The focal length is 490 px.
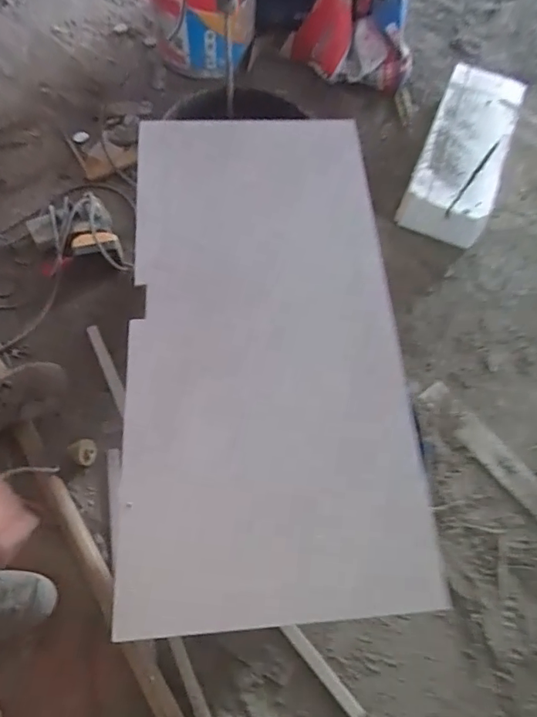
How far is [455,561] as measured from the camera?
2.986ft

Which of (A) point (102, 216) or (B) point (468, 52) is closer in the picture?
(A) point (102, 216)

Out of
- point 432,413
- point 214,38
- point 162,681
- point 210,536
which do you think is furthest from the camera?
point 214,38

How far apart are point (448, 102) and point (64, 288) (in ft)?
3.50

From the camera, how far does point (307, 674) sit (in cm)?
82.3

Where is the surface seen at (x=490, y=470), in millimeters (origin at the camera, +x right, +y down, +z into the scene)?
(451, 227, 979)

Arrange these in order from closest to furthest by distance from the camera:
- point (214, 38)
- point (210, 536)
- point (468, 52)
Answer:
point (210, 536) → point (214, 38) → point (468, 52)

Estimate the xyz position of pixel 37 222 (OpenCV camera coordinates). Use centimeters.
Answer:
(-53.6, -31.5, 117.5)

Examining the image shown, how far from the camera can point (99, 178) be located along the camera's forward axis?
4.230 ft

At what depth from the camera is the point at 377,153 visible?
1.39 metres

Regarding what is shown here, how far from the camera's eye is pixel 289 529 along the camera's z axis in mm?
576

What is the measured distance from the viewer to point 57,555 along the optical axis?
0.89 metres

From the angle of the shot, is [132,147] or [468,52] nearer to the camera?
[132,147]

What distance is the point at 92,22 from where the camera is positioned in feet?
4.95

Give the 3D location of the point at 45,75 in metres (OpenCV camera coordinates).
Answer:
(-0.628, -0.797, 1.444)

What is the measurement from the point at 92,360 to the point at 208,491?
603mm

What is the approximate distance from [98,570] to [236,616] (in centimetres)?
41.7

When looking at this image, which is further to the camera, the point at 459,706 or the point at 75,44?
the point at 75,44

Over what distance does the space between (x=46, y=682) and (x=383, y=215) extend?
3.868 ft

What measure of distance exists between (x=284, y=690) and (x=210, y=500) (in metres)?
0.45

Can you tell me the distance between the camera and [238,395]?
67.1cm

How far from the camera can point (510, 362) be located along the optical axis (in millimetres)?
1086

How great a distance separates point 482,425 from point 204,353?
0.65m
